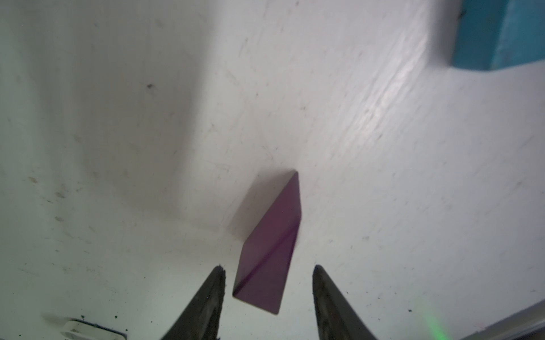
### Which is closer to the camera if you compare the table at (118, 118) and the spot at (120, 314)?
The table at (118, 118).

